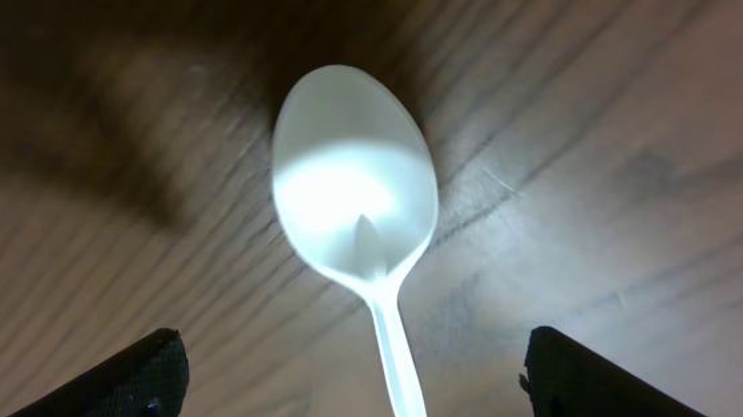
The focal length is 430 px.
is the spoon @ <354, 171> down or up from the white handle @ <398, 361> in the frame
=> Up.
Is the white handle @ <398, 361> currently positioned left of the claw? Reply YES or NO.
=> NO.
Does forward motion of 5.8 cm put the gripper's fingertips on the near side of the point level with the white handle @ <398, 361>? Reply YES or NO.
=> NO.
